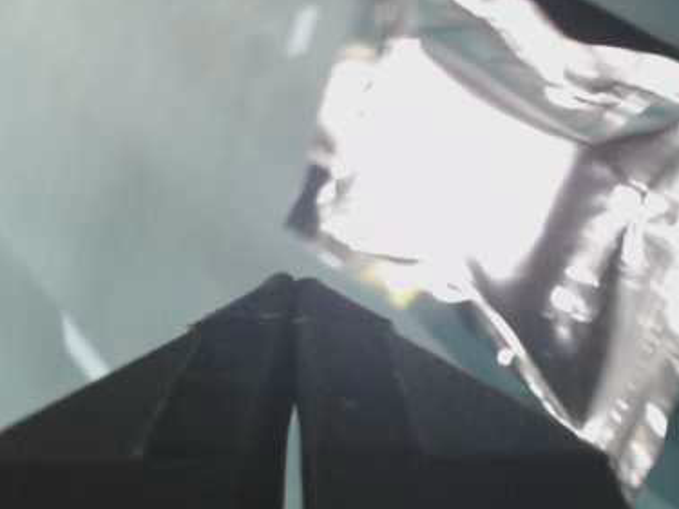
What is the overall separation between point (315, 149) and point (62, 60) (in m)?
0.194

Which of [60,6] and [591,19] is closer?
[591,19]

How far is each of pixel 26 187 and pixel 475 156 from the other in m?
0.309

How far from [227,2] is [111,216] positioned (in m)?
0.125

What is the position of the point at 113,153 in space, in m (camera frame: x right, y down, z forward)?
(-0.103, -0.046, 0.534)

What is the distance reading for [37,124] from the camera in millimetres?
590

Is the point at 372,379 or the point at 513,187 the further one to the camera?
the point at 513,187

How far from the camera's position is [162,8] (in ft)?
1.637

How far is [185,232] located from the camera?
19.40 inches

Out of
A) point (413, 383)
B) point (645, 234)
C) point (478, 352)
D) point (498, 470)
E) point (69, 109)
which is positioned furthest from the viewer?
point (69, 109)

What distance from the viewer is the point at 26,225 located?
60.4cm

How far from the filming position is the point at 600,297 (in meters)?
0.334

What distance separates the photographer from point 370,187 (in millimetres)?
406

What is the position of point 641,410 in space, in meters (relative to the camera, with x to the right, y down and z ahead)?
(0.083, 0.043, 0.323)

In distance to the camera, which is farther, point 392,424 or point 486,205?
point 486,205

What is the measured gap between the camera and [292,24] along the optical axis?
435 millimetres

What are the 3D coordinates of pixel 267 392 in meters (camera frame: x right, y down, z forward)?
(-0.008, 0.015, 0.126)

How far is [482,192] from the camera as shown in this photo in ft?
1.204

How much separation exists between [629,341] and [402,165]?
0.339ft

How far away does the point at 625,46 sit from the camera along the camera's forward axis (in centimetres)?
32.6

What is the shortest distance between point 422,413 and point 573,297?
249mm

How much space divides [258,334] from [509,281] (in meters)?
0.241

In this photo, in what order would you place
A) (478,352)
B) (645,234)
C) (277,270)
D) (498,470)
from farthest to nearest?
(277,270) → (478,352) → (645,234) → (498,470)
